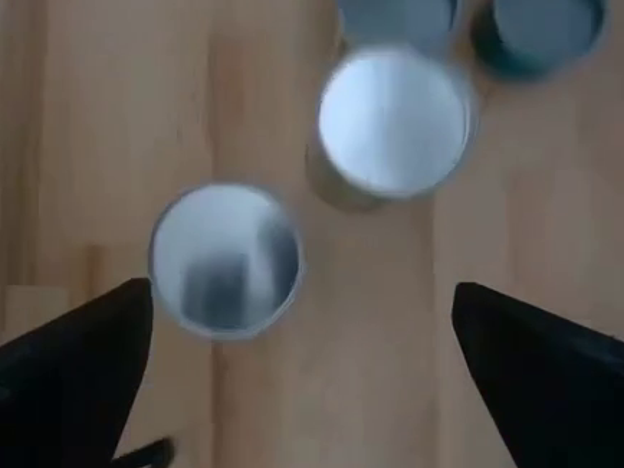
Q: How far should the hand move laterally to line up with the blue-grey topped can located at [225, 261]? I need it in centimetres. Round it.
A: Left by 3 cm.
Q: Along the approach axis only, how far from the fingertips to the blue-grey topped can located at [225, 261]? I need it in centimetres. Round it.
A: About 9 cm.
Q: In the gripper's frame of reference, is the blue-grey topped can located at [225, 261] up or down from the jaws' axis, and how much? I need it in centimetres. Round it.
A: Down by 3 cm.
